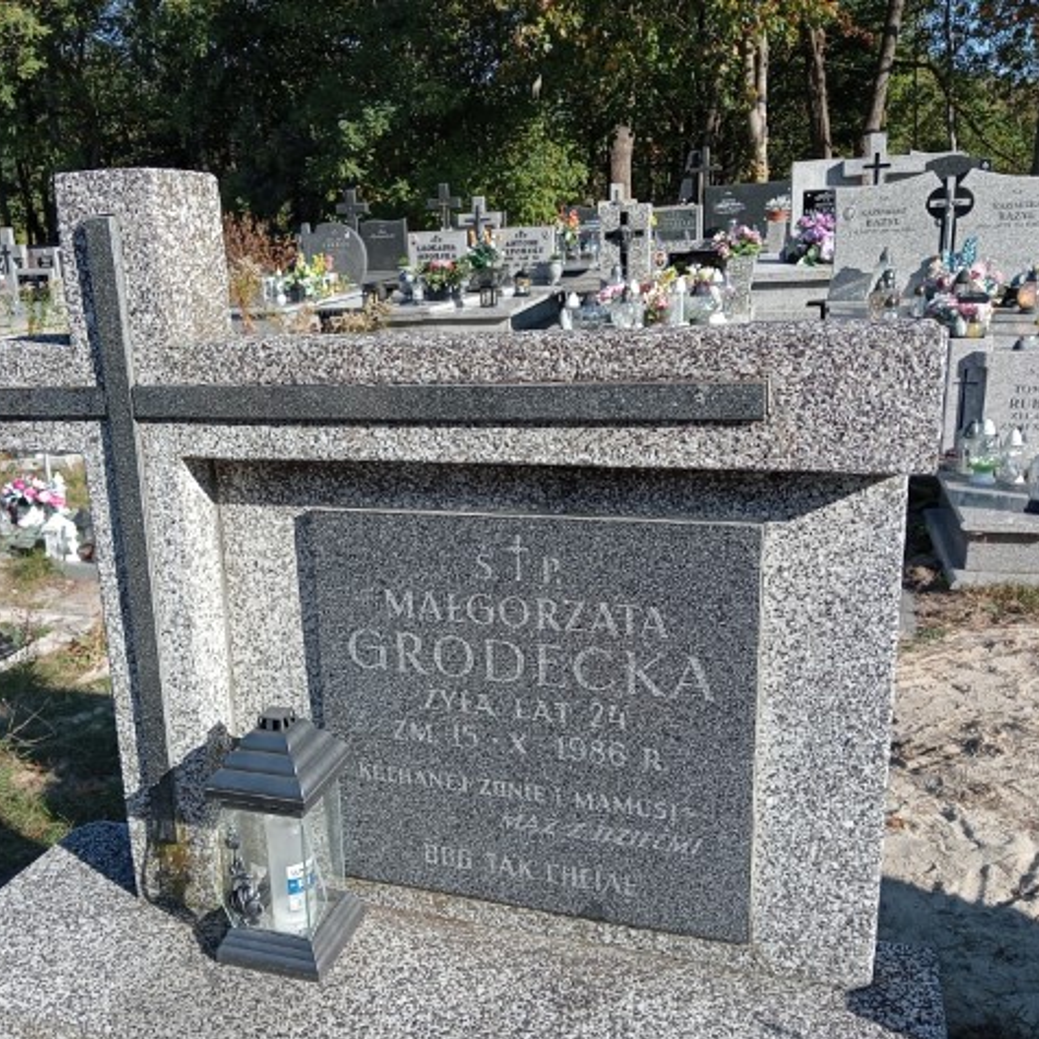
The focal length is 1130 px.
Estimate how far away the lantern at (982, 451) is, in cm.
409.3
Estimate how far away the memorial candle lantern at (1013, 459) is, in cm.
443.4
